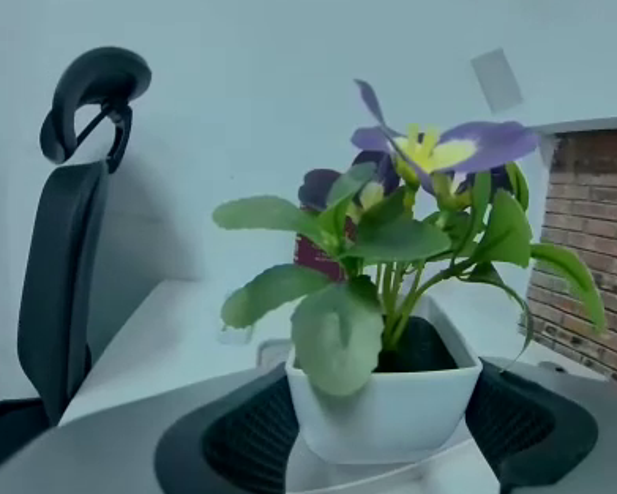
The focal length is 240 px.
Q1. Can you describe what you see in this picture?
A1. A potted plant with purple and yellow flowers sits between two black gripper fingers, with a black chair, a white surface and a section of brick behind it.

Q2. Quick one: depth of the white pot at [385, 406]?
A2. Its depth is about 6.4 centimetres.

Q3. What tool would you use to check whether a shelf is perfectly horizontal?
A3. A spirit level

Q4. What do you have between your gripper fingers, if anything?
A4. A white plant pot

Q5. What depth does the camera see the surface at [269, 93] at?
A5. Around 52.7 centimetres.

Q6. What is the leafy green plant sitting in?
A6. A white, square-shaped pot

